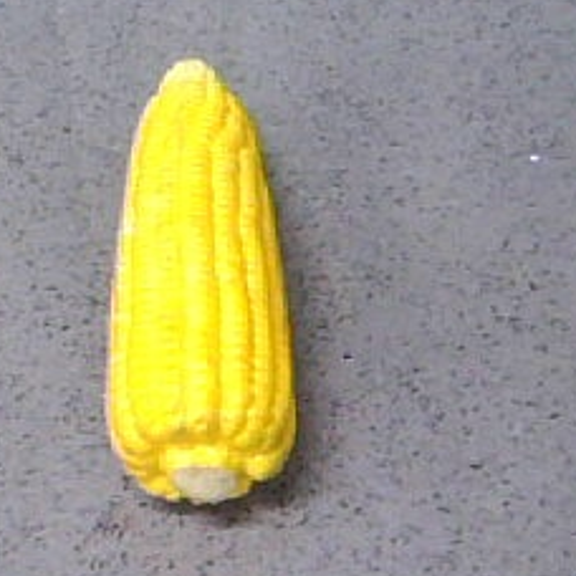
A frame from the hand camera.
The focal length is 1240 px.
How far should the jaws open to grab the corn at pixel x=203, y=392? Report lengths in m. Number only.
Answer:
0.048
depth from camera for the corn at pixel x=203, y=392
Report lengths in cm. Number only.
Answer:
31.8
